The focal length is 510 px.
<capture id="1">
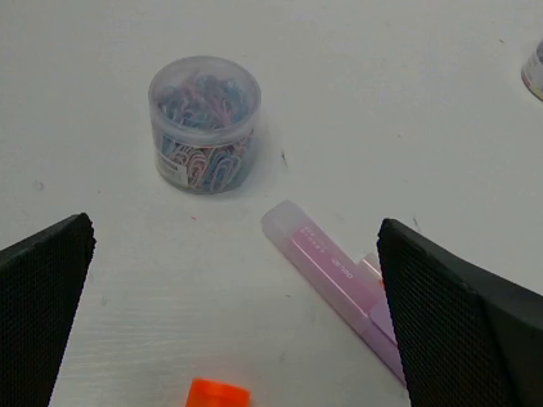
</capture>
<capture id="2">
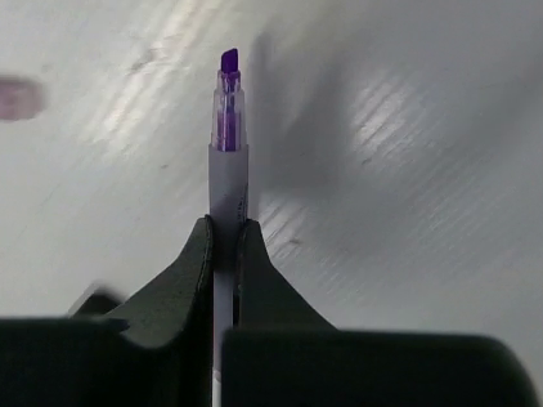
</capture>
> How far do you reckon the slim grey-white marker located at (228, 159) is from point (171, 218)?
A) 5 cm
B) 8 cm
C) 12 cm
A
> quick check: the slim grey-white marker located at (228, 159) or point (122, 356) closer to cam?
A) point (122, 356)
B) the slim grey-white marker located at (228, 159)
A
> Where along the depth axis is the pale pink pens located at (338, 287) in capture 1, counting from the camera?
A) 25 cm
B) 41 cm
A
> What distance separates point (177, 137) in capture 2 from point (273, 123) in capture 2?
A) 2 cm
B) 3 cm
B
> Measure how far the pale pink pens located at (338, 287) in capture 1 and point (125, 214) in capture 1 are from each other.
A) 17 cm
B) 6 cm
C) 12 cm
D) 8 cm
C
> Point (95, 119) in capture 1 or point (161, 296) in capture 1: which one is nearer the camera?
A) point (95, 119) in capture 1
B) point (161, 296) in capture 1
B
